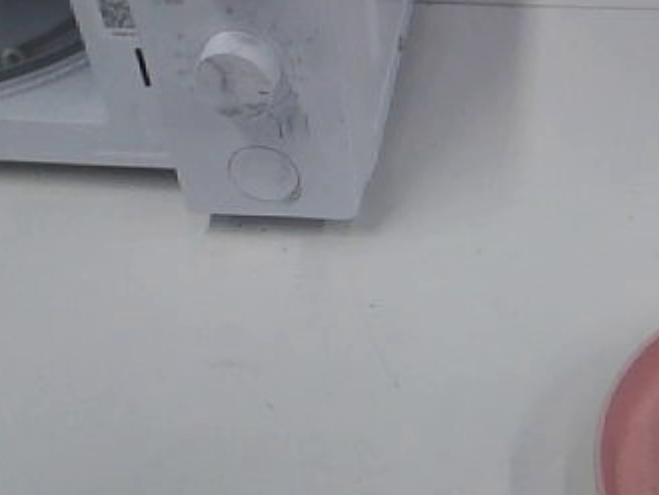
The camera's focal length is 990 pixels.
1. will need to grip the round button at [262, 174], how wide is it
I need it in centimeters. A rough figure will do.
About 4 centimeters across.
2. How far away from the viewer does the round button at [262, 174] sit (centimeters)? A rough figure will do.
Looks like 51 centimeters.
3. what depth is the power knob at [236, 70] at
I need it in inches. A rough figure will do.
17 inches from the camera.
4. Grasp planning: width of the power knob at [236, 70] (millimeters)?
Just about 38 millimeters.
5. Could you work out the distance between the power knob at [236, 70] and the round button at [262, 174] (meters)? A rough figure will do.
I'd say 0.07 meters.
